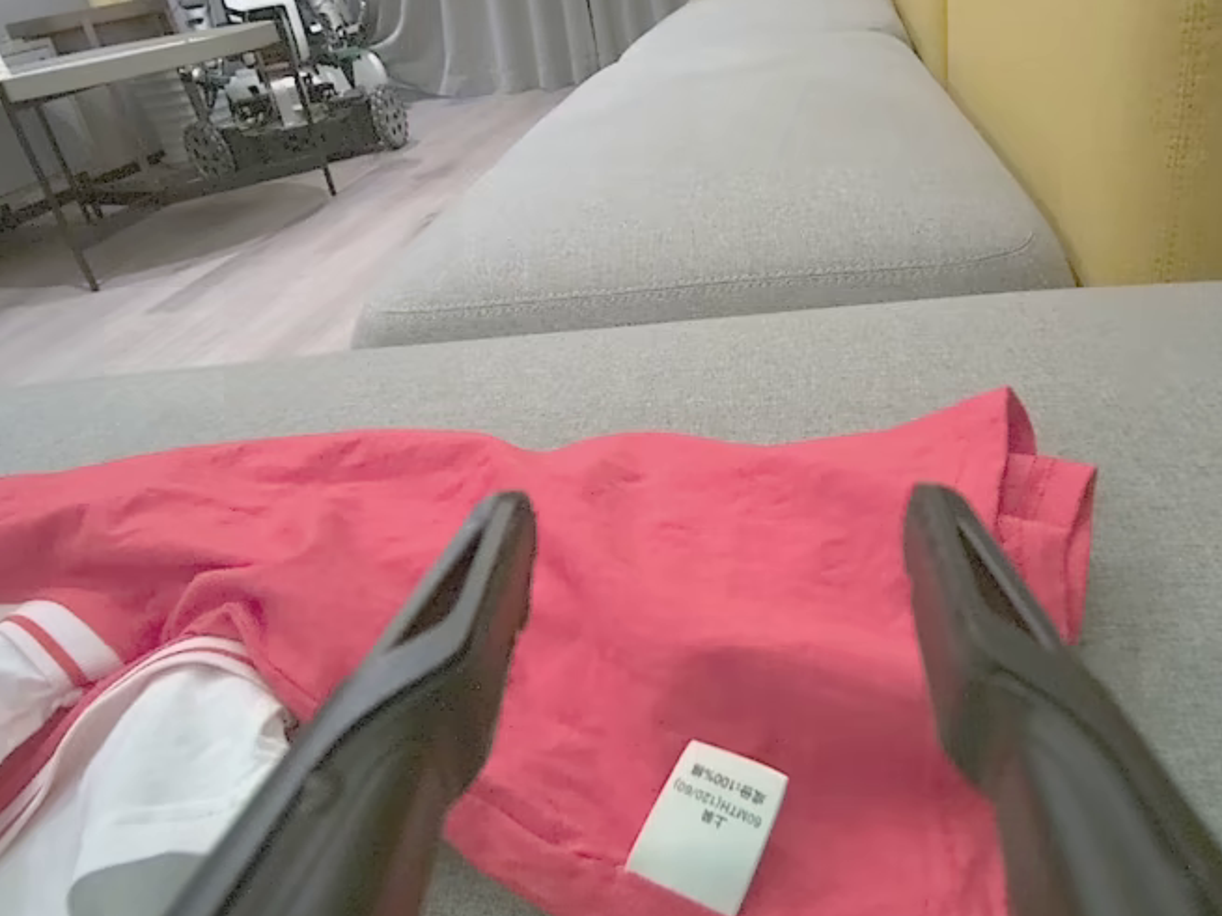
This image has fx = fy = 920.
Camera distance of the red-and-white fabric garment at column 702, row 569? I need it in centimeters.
I'd estimate 24.7 centimeters.
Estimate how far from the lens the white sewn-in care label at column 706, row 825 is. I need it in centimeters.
I'd say 20.0 centimeters.
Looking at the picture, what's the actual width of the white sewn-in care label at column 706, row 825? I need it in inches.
About 1.0 inches.
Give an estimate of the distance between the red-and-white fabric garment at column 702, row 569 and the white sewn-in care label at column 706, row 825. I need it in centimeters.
It comes to 6.8 centimeters.
